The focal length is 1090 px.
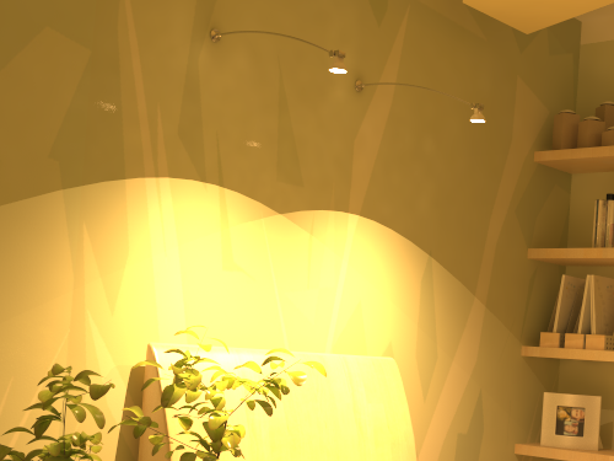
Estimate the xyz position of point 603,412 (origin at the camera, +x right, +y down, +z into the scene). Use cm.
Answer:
(123, 75, 438)

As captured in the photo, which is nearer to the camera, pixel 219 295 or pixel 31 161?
pixel 31 161

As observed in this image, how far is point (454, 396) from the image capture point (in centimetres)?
404

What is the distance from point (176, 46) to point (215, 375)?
0.98 metres

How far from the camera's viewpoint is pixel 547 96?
4.52 m

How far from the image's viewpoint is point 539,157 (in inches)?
174

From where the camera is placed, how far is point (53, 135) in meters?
2.89

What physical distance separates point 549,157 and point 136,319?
2.05 metres

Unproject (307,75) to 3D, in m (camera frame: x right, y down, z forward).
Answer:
(0.01, -0.49, 3.53)

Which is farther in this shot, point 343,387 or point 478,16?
point 478,16

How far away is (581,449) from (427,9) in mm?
1803

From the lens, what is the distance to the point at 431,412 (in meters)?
3.94

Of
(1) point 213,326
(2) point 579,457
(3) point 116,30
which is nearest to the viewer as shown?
(3) point 116,30

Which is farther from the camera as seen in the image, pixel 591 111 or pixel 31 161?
pixel 591 111

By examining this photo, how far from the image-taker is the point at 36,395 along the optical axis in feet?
9.27

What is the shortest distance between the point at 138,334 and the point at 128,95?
2.13ft

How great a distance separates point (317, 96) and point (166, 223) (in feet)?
2.41

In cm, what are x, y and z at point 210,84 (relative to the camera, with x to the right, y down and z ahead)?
(-27, -42, 325)

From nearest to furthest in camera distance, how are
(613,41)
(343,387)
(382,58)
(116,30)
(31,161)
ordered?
(31,161), (116,30), (343,387), (382,58), (613,41)

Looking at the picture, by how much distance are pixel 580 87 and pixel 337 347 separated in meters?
1.83

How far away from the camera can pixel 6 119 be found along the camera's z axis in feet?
9.19

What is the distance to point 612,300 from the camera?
4.30 m

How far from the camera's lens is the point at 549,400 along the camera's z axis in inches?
169
